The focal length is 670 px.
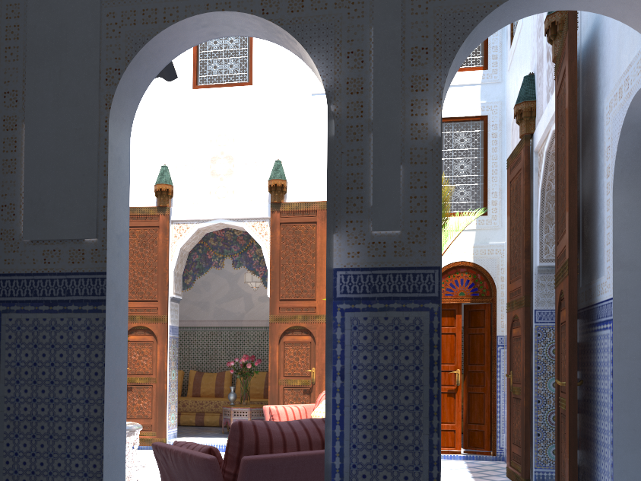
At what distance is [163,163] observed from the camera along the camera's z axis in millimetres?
7176

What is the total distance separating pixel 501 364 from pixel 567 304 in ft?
11.2

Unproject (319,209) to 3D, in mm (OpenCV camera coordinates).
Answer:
(-9, -296, 6764)

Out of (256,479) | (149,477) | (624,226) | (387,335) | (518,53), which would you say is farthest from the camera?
(518,53)

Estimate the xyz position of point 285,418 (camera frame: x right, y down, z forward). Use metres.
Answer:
(-0.29, 1.49, 5.43)

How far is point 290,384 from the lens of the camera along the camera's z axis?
21.3 feet

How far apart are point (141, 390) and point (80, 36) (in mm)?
5071

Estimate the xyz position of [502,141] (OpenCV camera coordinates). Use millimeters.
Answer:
(1751, -932, 6681)

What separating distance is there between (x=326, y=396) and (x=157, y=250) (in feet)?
17.8

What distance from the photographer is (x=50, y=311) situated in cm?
211

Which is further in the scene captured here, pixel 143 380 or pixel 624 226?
pixel 143 380

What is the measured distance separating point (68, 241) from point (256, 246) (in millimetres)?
5019

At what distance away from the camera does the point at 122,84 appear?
2.06m

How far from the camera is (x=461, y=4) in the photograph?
208 centimetres

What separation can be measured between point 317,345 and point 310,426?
3734 millimetres

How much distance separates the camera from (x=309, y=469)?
264cm

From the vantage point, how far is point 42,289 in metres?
2.12

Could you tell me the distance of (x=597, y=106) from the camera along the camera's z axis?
3.19 metres

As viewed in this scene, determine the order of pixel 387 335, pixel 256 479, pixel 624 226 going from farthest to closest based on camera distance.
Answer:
pixel 624 226
pixel 256 479
pixel 387 335

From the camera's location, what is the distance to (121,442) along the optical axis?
196cm

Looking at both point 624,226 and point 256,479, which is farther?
point 624,226

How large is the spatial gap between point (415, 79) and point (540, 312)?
9.85 feet

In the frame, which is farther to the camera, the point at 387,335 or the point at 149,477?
the point at 149,477
